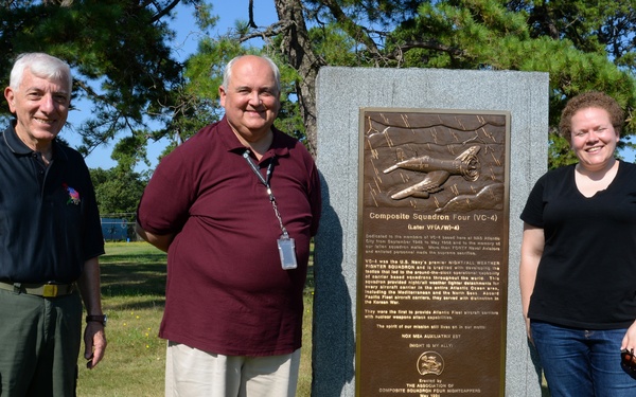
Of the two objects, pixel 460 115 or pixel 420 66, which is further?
pixel 420 66

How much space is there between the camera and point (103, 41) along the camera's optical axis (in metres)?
8.46

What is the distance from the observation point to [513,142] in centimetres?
417

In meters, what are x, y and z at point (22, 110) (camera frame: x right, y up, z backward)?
(-1.17, 0.35, -2.88)

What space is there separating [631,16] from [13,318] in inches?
799

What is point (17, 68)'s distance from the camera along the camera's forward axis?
9.51ft

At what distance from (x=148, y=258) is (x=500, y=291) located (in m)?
20.8

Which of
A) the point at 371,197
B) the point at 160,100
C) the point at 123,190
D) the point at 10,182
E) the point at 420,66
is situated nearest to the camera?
the point at 10,182

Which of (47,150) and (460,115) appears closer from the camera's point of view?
(47,150)

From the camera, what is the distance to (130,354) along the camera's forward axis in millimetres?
7281

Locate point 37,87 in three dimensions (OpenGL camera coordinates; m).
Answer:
(-1.11, 0.44, -2.88)

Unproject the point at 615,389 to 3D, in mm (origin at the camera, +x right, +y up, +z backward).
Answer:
(1303, -836, -3178)

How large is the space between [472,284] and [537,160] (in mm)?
811

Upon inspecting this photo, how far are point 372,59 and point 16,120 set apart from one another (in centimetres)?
759

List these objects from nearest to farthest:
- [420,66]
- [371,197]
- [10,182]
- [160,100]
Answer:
1. [10,182]
2. [371,197]
3. [160,100]
4. [420,66]

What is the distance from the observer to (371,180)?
407cm

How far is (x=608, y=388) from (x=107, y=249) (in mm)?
34199

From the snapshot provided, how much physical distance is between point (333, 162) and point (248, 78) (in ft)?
3.63

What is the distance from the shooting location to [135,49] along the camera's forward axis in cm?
963

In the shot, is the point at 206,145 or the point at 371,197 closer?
the point at 206,145

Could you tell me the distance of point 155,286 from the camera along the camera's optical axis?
13305 mm

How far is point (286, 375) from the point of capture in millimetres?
3211

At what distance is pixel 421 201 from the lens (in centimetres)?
408
